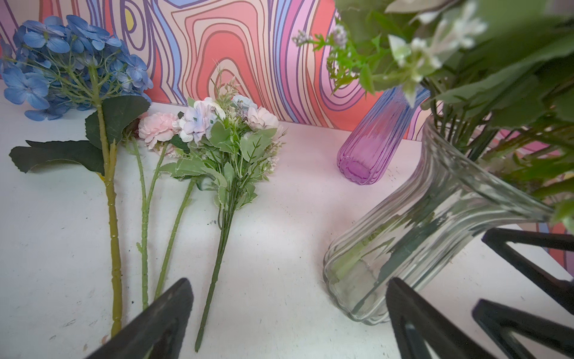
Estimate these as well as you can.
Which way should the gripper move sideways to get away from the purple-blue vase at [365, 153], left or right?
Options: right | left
left
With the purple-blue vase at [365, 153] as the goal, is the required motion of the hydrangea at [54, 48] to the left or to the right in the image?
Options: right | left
right
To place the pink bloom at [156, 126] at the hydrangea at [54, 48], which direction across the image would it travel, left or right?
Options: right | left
left
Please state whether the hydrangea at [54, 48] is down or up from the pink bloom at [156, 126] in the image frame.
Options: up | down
up
